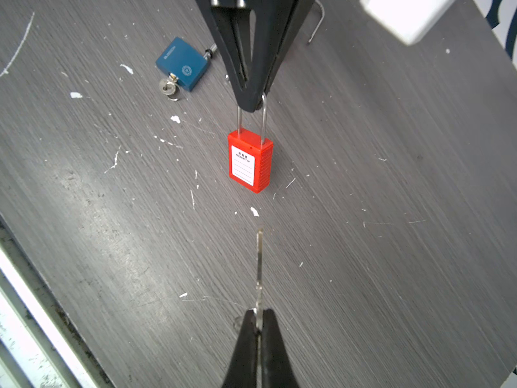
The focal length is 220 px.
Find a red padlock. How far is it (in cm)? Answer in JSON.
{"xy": [250, 148], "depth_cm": 18.4}
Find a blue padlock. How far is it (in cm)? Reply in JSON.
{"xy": [181, 62], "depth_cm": 24.7}
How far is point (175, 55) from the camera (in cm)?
24.6
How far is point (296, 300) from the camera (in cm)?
25.7
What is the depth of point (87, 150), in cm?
23.5
